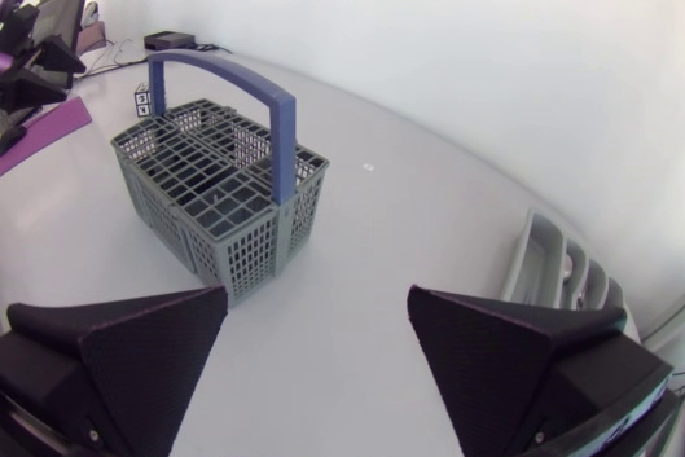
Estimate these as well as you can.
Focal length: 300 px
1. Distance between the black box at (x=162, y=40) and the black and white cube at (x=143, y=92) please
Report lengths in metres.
0.583
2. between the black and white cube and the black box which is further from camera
black box
